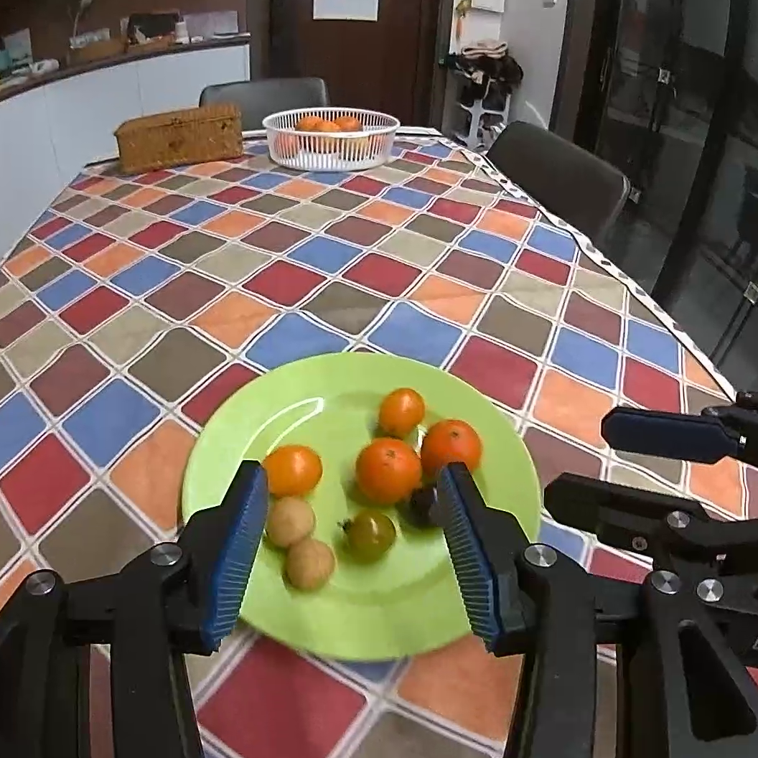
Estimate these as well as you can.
how wide would u say the greenish tomato at (370,535) is
Measure in cm. Digits only. Answer: 2.9
Depth of the greenish tomato at (370,535) from the viewer? Measure in cm. Digits only. Answer: 22.3
Compute the depth of the green plate at (329,619) in camera coordinates. Measure in cm. Digits only. Answer: 19.6
Estimate the camera's range to the wicker box at (179,136). Measure in cm. Digits only. Answer: 72.3
Checking: how far is the white basket at (331,138) from my camera right now? Measure in cm. Digits only. Answer: 67.2
